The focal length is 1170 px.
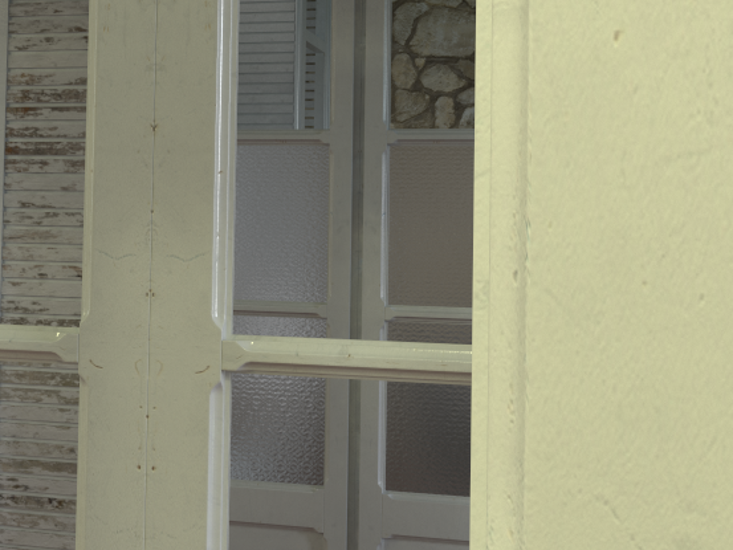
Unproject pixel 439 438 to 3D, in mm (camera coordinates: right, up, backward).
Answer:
(166, -373, -2765)

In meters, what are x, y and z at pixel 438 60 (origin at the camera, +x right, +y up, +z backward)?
(0.17, 0.50, -2.73)

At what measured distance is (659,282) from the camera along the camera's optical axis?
341mm

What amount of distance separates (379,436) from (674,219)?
2.47 meters

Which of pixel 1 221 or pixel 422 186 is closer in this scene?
pixel 422 186

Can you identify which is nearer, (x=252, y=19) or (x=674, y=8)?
(x=674, y=8)

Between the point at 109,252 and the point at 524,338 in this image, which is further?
the point at 109,252

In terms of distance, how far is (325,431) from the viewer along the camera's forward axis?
9.23ft

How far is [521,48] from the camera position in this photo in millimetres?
350

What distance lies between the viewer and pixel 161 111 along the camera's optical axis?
4.14 feet

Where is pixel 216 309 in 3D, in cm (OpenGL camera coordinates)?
(-16, -4, -127)

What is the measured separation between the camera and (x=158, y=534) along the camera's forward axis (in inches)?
50.5

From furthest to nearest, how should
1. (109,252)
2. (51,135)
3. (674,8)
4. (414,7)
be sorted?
(51,135) → (414,7) → (109,252) → (674,8)

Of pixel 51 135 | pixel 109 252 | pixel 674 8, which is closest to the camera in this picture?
pixel 674 8

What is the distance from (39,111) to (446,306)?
113 cm

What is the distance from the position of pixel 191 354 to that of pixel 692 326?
0.97 meters

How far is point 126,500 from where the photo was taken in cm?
129

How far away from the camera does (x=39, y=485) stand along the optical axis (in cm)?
295

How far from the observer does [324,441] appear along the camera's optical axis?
2.82 metres

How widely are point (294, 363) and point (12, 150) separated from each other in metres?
1.92

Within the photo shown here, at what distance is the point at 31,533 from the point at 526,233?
2835mm

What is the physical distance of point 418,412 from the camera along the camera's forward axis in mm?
2772

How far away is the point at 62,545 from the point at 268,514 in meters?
0.54
